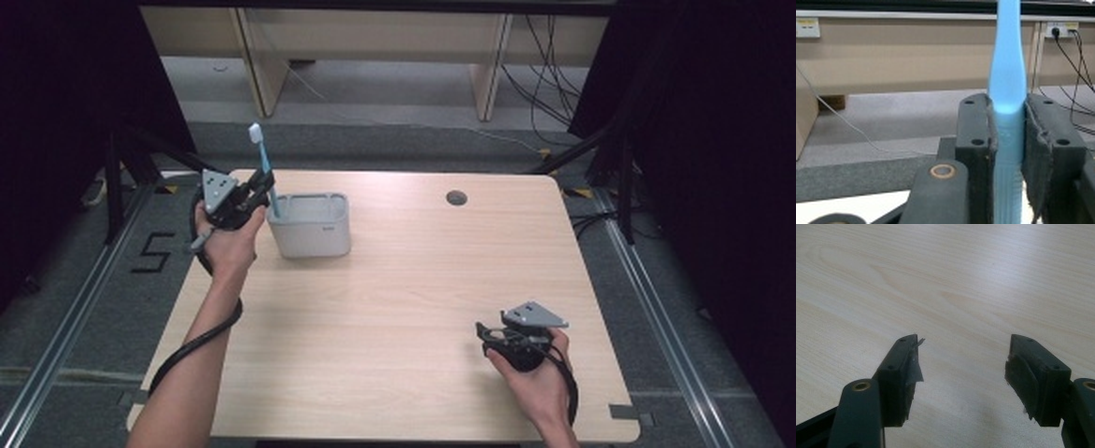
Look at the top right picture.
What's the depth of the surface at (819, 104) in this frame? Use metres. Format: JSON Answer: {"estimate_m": 1.941}
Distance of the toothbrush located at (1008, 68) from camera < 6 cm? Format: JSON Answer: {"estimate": false}
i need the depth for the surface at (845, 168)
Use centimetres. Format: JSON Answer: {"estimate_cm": 146.9}
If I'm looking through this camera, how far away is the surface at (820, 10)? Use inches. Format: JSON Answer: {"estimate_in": 34.8}
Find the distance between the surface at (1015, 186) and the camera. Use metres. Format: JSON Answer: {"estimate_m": 0.104}
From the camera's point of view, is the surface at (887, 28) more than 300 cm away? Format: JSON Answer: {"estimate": false}
